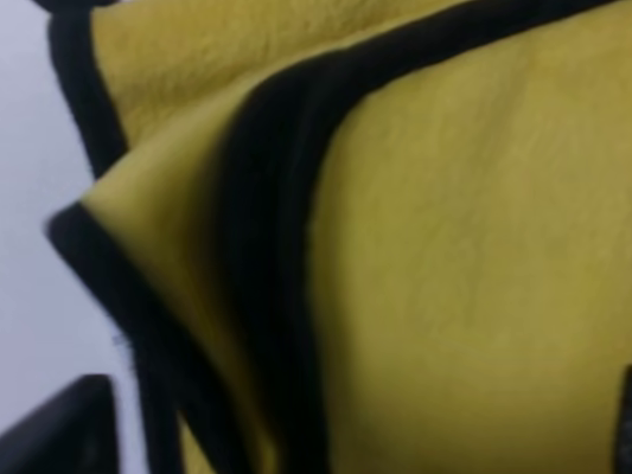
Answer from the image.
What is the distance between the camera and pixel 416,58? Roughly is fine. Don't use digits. sixteen centimetres
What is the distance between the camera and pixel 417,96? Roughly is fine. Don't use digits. sixteen centimetres
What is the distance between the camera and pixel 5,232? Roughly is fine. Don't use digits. nineteen centimetres
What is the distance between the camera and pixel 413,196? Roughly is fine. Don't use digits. seventeen centimetres
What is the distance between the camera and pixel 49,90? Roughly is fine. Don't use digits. eighteen centimetres
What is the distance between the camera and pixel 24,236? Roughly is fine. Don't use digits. nineteen centimetres
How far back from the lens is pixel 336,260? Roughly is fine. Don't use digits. seventeen centimetres
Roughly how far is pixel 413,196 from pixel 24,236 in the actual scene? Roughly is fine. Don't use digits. ten centimetres
